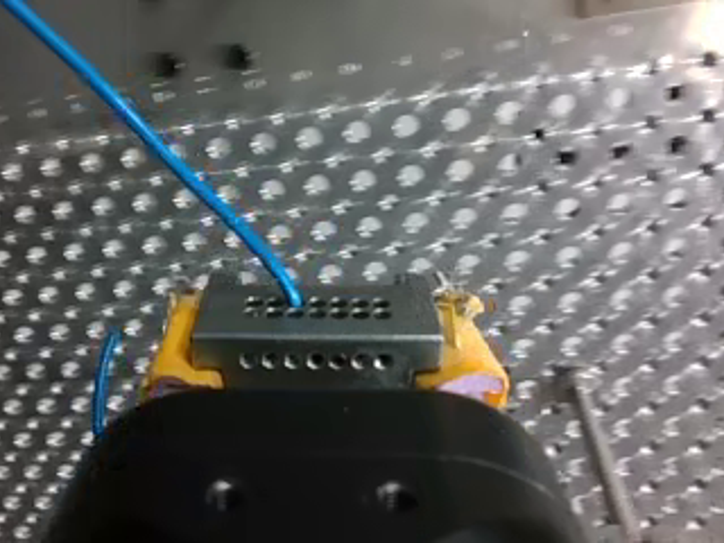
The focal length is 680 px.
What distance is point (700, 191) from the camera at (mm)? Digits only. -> 288
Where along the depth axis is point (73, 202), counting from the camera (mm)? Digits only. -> 311
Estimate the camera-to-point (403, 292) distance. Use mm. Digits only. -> 127
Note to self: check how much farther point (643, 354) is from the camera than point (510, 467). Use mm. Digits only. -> 237
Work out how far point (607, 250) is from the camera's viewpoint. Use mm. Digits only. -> 303
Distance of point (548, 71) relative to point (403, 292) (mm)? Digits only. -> 177
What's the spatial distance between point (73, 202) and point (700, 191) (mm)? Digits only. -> 272
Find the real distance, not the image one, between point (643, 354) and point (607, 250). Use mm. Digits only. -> 53
